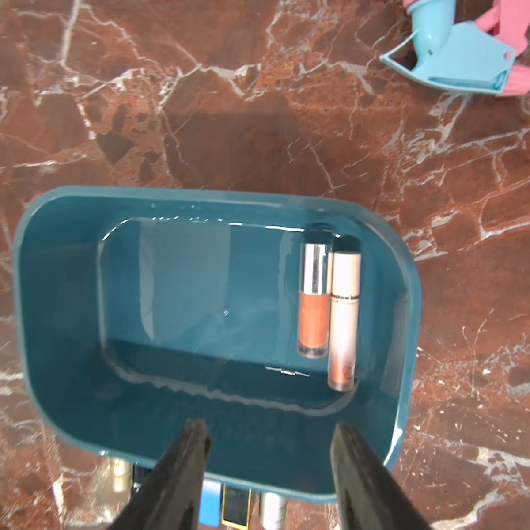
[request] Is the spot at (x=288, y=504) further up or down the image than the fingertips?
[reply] down
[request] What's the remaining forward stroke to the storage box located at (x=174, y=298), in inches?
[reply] around 5.7 in
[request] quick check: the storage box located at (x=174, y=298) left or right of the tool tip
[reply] left
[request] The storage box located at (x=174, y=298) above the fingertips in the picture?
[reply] yes
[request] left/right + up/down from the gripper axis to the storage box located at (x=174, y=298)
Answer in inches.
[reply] left: 3.1 in; down: 1.7 in
